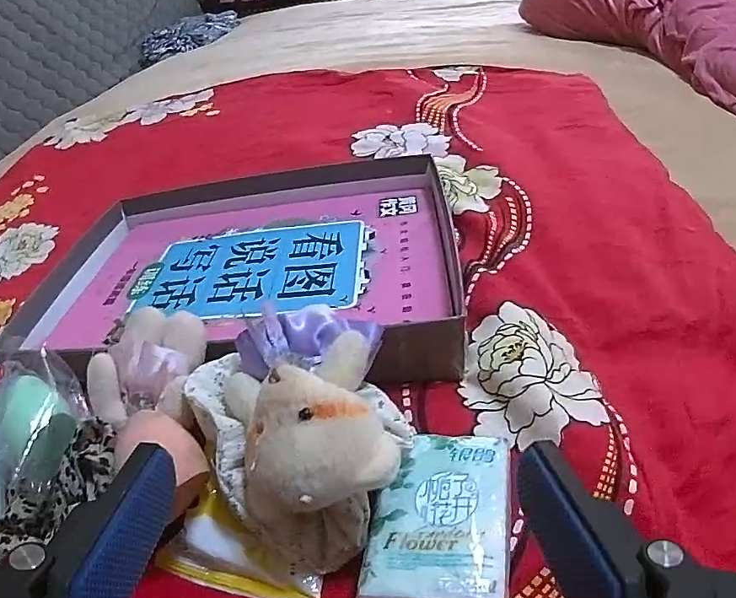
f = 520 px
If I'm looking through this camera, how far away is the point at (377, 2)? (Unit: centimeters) About 151 centimeters from the camera.
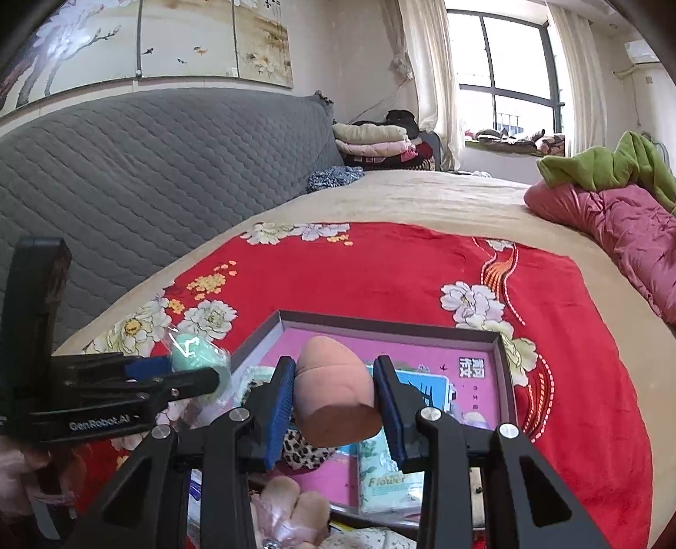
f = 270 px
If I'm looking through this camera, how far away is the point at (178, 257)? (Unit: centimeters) About 68 centimeters from the camera.
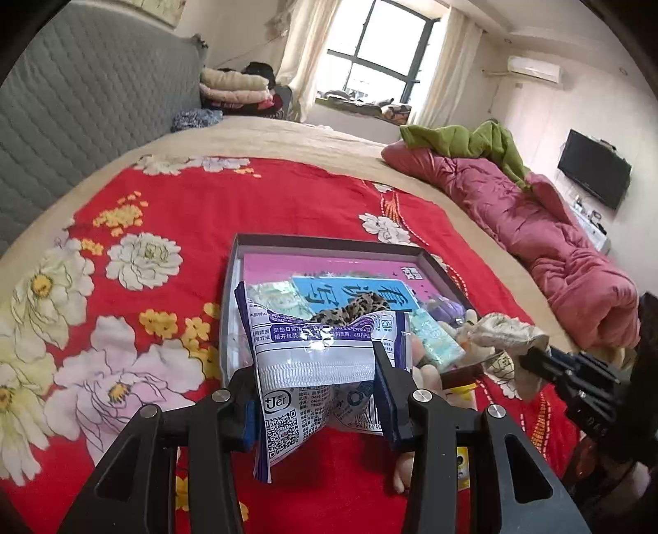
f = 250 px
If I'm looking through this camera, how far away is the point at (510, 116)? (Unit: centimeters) About 200 centimeters from the camera.
